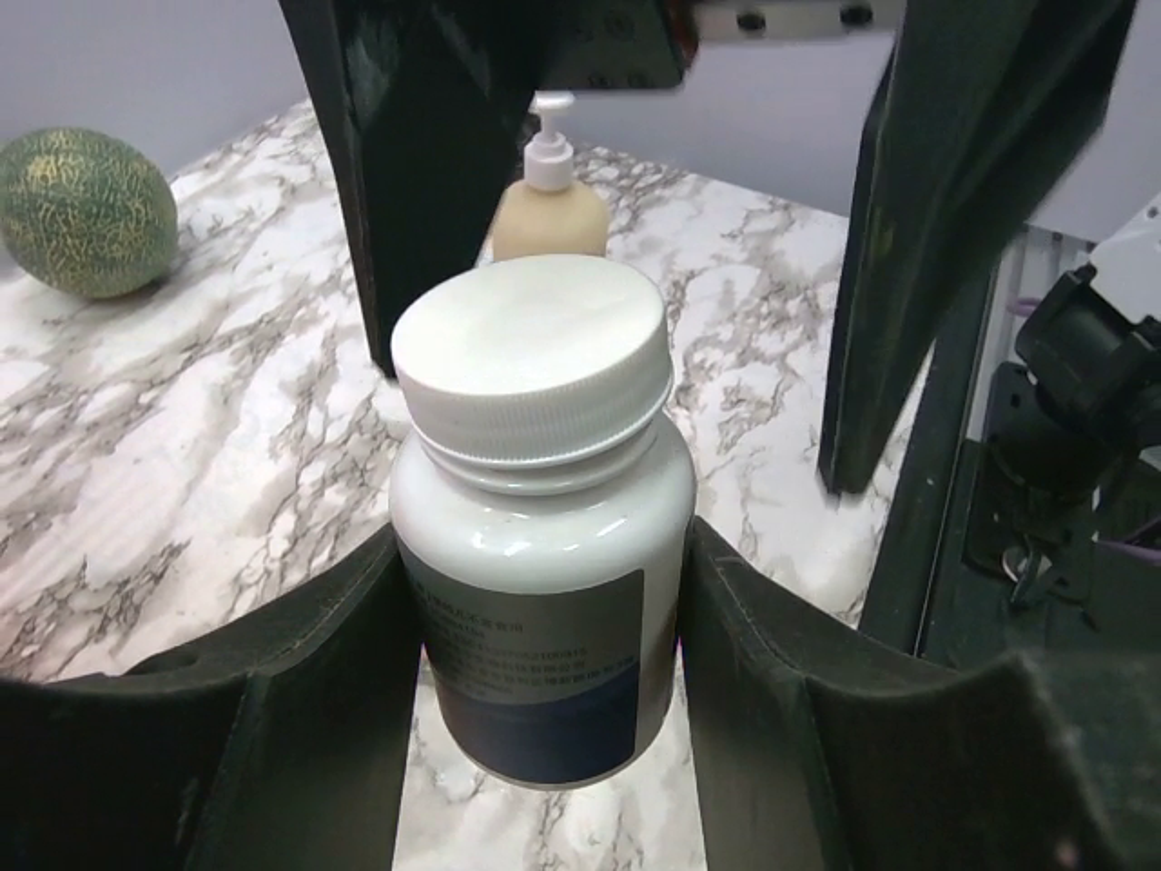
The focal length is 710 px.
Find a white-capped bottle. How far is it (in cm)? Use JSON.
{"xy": [541, 476], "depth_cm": 9.3}
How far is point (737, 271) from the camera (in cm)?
61.5
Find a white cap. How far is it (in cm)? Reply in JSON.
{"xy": [534, 363], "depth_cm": 8.8}
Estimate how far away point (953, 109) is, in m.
0.08
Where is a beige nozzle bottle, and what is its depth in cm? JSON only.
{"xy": [550, 213], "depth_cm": 44.4}
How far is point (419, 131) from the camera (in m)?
0.14
